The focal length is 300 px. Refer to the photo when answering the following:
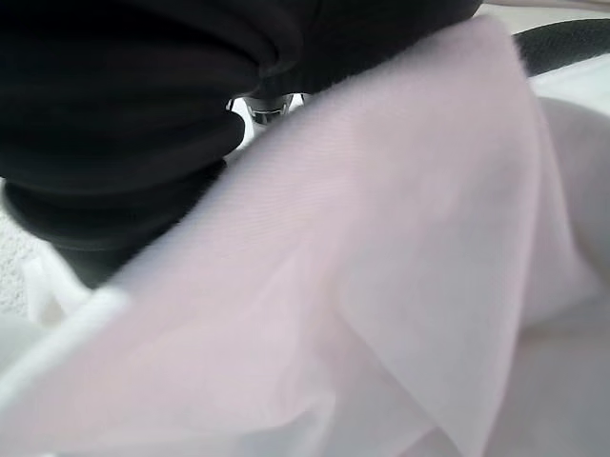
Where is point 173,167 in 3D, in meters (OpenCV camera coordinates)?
(-0.024, -0.016, 0.061)

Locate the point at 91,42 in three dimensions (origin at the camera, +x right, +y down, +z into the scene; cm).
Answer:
(-3.0, -3.0, 4.5)

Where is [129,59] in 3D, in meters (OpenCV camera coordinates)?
(-0.025, -0.029, 0.047)

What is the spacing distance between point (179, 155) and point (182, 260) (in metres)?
0.03

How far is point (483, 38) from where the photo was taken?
82 mm

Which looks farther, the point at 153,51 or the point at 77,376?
the point at 77,376

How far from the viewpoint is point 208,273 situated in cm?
8.1

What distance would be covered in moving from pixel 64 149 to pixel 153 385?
0.07 m

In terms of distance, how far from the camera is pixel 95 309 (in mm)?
71

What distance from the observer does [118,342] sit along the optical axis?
7.6 centimetres

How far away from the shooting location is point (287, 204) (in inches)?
3.29

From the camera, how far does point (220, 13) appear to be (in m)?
0.05

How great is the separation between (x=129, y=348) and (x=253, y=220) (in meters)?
0.05

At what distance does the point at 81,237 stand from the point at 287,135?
0.05 m

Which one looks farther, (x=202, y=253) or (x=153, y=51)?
(x=202, y=253)

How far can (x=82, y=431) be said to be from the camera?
8.4 centimetres

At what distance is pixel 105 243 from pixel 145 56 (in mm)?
39

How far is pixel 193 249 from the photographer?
0.07m

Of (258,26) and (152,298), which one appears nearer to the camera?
(258,26)

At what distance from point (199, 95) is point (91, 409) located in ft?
0.28

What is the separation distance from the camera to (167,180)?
62 mm
